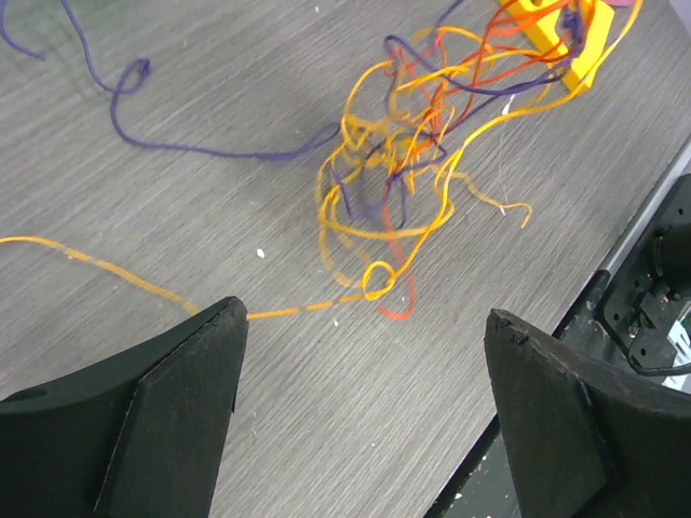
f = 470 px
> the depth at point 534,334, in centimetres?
Estimated at 11.1 centimetres.
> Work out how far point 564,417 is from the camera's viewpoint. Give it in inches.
Point 564,417 sits about 3.4 inches away.
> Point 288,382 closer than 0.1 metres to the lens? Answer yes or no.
No
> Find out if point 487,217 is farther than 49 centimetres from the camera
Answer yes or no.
No
